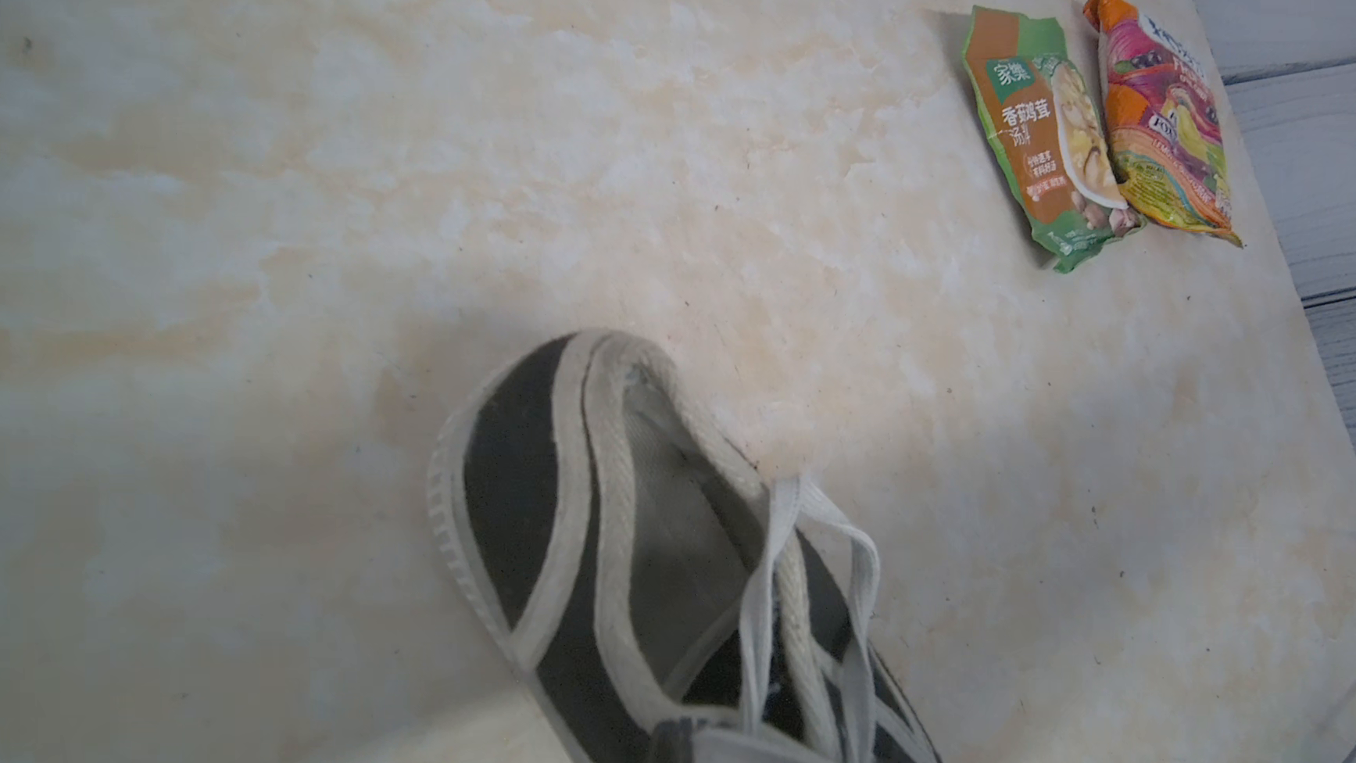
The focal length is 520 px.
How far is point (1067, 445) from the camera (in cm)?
28.4
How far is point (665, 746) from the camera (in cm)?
8.3
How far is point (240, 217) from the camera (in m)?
0.15
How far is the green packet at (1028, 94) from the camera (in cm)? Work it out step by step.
Physical size ≈ 14.5 cm
Endpoints: (992, 10), (1097, 251)
Apparent size = √((1097 − 992)² + (251 − 10)²) = 263 px
Depth = focal length × physical size ÷ apparent size = 520 × 14.5 ÷ 263 = 28.7 cm
